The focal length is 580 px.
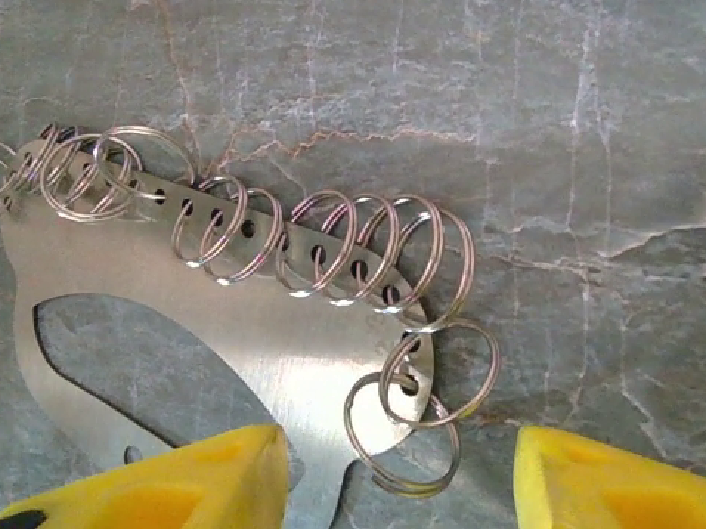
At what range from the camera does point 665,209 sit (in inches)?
3.43

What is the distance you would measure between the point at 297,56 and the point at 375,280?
0.053 m

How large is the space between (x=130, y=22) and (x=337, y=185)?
3.15 inches

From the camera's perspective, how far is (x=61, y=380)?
0.176 metres

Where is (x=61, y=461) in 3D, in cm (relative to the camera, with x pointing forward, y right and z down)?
(17.8, -8.5, 5.7)

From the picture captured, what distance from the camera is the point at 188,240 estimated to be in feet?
0.469

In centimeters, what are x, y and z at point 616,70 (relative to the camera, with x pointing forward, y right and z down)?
(9.0, 4.3, -3.2)

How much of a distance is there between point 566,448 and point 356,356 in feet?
0.159

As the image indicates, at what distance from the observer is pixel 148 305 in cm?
15.3

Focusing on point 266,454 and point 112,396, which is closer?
point 266,454

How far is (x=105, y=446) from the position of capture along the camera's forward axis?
0.166 meters

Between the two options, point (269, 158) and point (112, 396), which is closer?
point (269, 158)

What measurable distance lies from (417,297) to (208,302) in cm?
5.7

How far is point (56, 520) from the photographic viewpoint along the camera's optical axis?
67mm

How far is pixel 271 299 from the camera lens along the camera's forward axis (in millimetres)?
130

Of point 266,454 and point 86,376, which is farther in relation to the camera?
point 86,376

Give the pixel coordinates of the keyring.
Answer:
(276, 336)

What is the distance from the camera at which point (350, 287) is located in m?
0.117
